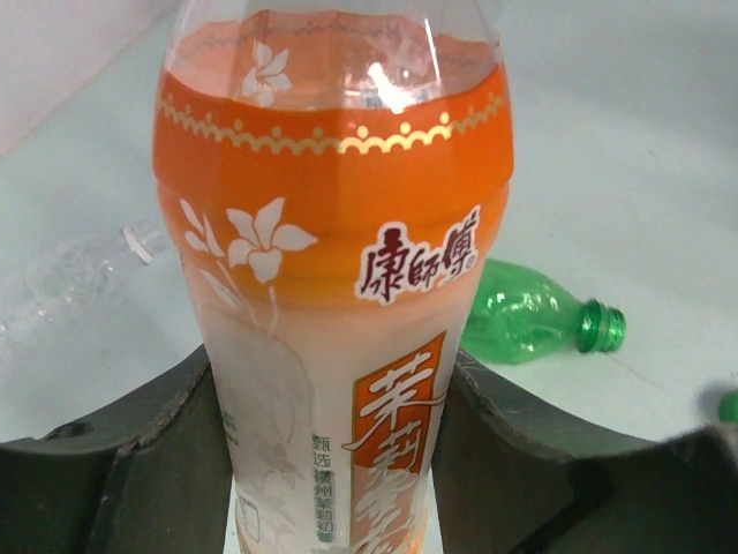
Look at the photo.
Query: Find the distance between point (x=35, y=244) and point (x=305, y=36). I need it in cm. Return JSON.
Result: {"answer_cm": 47.4}
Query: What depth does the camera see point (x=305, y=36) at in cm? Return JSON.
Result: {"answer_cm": 6.1}
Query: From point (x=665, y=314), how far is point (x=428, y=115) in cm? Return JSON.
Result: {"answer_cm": 29.9}
